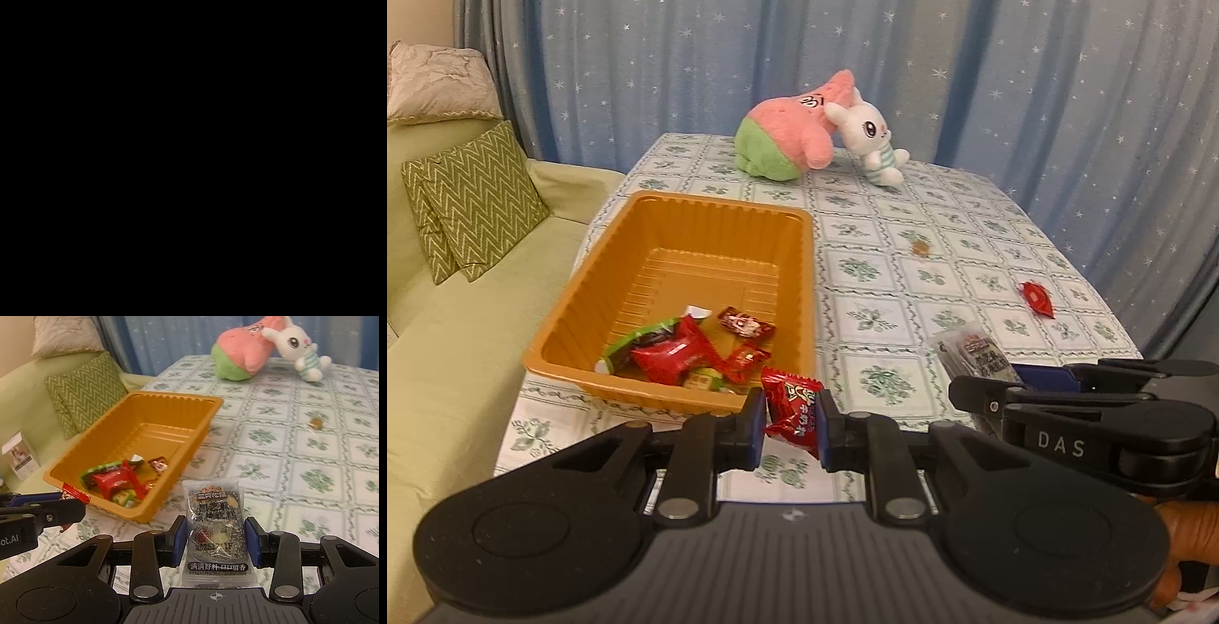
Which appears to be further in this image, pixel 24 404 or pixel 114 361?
pixel 114 361

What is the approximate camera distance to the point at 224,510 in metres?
0.143

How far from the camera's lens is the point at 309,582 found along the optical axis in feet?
0.674

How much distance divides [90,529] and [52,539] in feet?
0.246

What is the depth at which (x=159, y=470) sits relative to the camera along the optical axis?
382 millimetres

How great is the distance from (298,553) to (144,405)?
470 mm

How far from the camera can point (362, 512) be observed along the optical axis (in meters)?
0.267

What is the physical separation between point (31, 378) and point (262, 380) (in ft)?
3.871

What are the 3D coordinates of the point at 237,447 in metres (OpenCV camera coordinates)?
(0.083, -0.039, 0.412)

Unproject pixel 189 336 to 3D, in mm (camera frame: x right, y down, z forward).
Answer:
(-14, -634, 1023)

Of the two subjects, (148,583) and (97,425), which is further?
(97,425)

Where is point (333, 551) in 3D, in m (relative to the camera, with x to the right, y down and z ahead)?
(0.050, 0.030, 0.070)

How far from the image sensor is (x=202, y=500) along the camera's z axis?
14.9 cm

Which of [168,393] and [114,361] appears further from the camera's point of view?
[114,361]

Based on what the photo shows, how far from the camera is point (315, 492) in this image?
311mm

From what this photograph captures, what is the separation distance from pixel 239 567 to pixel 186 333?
114.4 cm

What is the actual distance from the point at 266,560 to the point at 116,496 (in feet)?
0.994

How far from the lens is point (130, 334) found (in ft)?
4.125

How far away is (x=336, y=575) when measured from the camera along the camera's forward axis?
0.187 ft

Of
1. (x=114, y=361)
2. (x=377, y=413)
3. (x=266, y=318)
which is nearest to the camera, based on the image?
(x=377, y=413)

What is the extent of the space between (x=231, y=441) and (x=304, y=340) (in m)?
0.355

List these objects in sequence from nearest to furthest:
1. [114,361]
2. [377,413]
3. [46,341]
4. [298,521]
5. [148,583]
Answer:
[148,583] < [298,521] < [377,413] < [46,341] < [114,361]

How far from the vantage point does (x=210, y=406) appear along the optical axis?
1.399 ft
